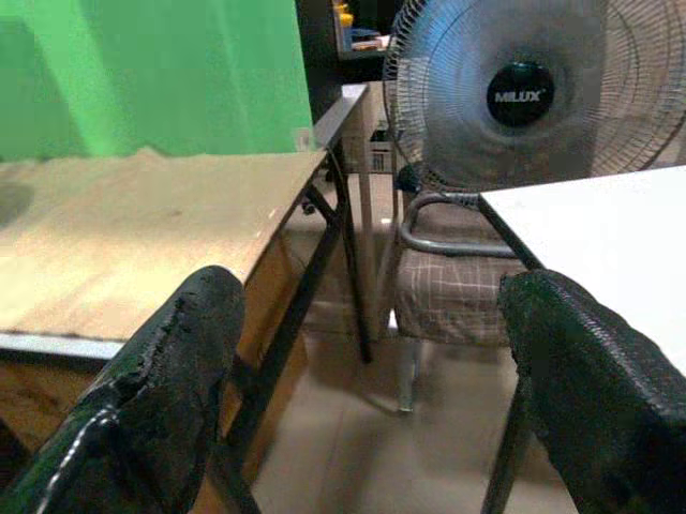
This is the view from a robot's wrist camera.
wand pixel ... not in the image
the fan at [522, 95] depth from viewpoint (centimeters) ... 72
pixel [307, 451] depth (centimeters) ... 99
